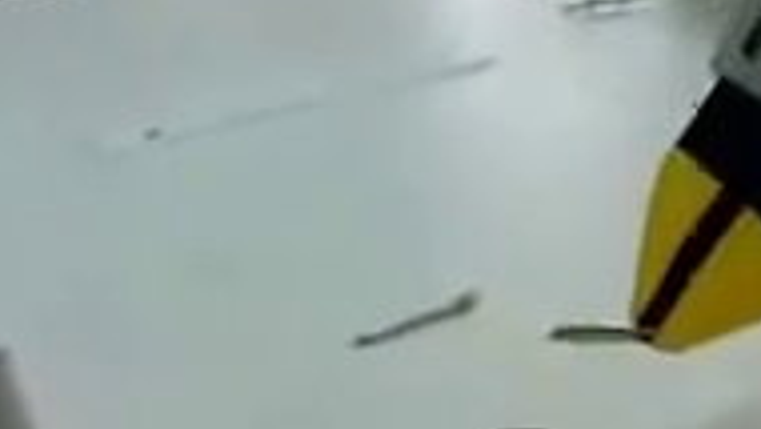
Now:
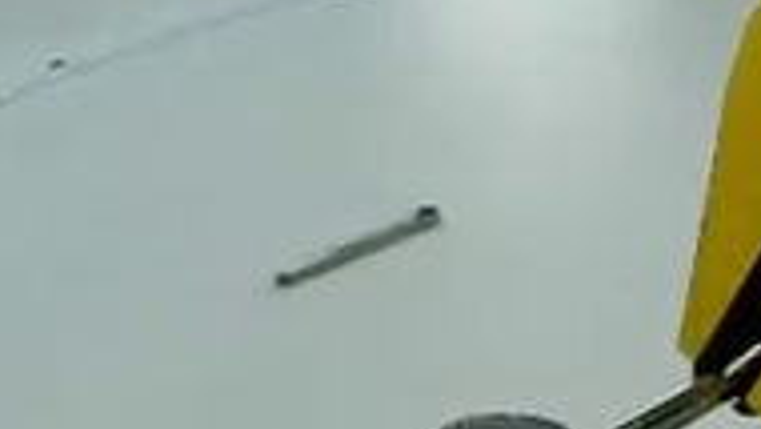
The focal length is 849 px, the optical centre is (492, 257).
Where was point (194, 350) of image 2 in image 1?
[300, 382]
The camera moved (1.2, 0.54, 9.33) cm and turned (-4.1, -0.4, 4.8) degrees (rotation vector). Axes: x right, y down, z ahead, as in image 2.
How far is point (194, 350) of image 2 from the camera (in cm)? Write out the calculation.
In image 1: (300, 382)
Lens distortion: too large to triangulate
Depth by eye ~ 20.2 cm
